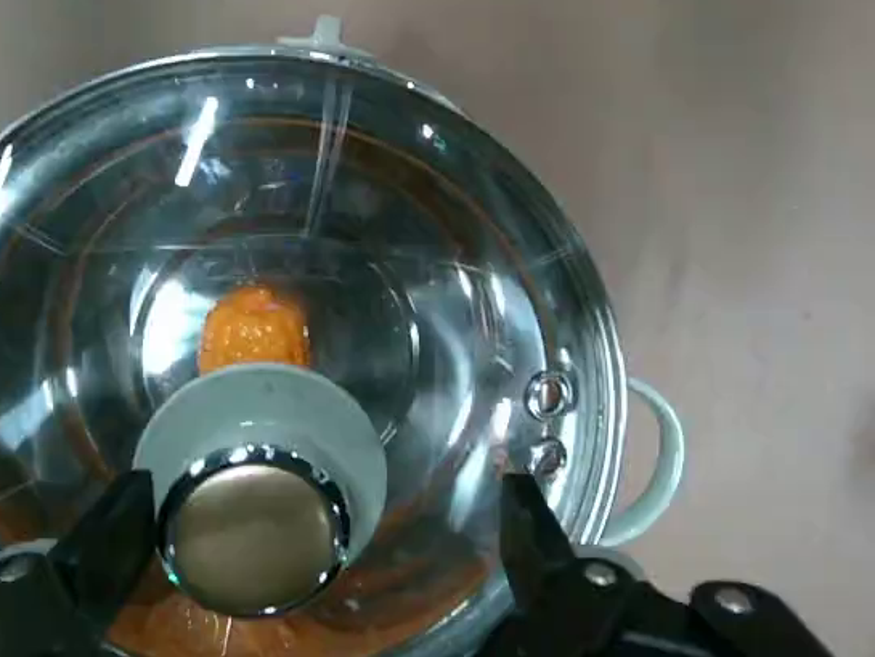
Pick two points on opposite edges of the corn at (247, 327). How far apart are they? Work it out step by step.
Physical size ≈ 3.8 cm
Opposite edges: (203, 332), (305, 322)
Size in pixels = sqrt((305 - 203)^2 + (332 - 322)^2) = 102 px
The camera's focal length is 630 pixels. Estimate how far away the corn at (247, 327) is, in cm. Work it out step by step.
Depth = focal length * physical size / size in pixels = 630 * 3.8 / 102 = 23.5 cm
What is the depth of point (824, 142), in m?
0.342
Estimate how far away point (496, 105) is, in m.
0.323
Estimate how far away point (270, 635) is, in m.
0.203
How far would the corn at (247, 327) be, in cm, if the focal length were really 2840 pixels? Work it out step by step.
Depth = focal length * physical size / size in pixels = 2840 * 3.8 / 102 = 105.8 cm
